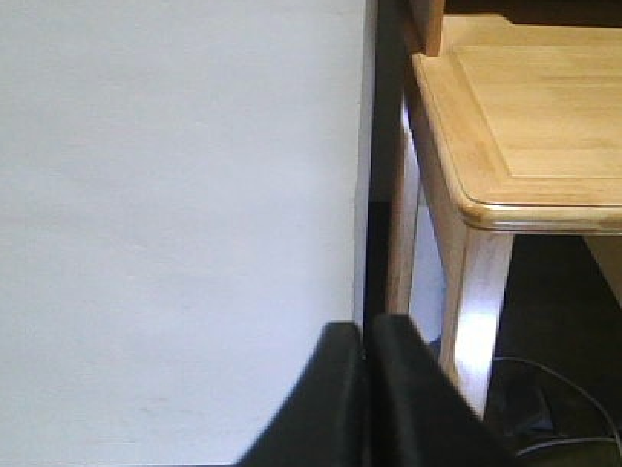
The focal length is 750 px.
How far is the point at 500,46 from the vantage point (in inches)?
31.59

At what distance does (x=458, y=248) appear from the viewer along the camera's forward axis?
588mm

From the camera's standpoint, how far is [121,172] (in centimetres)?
85.1

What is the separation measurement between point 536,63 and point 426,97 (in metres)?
0.15

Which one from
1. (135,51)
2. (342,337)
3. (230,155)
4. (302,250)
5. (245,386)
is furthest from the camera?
(245,386)

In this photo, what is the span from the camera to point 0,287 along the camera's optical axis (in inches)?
36.90

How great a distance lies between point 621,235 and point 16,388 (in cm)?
79.5

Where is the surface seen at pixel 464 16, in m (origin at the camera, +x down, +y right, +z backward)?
(-0.262, 0.185, -0.889)

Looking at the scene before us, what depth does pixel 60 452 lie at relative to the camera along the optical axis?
1.09 meters

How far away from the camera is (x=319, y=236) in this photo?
35.27 inches

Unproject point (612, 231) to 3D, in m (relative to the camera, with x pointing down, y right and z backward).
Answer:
(-0.001, 0.218, -0.540)

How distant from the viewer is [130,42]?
2.519ft

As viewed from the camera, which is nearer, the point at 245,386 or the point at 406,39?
the point at 406,39

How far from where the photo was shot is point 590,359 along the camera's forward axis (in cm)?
145.1

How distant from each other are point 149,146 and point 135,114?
0.129 feet

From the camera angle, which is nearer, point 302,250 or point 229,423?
point 302,250

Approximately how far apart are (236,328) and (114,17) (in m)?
0.41

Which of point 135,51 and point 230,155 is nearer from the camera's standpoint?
point 135,51

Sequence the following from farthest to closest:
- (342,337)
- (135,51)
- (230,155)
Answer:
(230,155) > (135,51) > (342,337)

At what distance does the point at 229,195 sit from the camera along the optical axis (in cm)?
86.6

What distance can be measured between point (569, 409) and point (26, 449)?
882mm

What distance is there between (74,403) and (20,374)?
7.8 centimetres

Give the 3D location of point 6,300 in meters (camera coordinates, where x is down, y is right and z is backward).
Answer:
(0.079, -0.362, -0.947)
